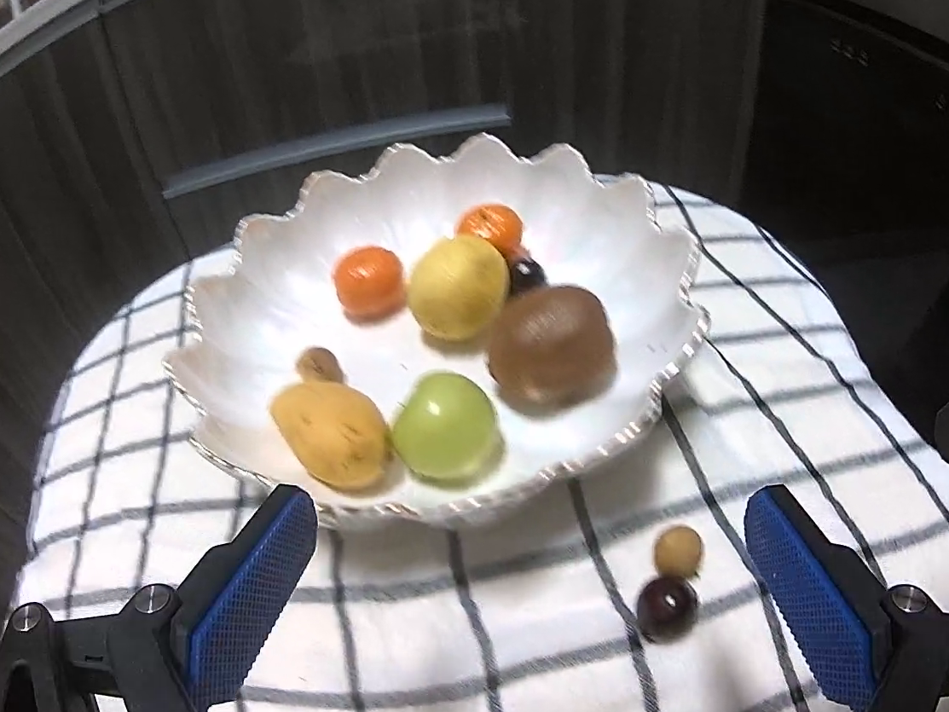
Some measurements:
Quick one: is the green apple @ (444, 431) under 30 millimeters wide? no
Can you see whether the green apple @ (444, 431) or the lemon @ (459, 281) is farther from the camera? For the green apple @ (444, 431) versus the lemon @ (459, 281), the deeper object is the lemon.
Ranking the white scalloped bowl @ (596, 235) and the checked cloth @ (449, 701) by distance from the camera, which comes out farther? In this photo, of the white scalloped bowl @ (596, 235) and the checked cloth @ (449, 701), the more distant one is the white scalloped bowl.
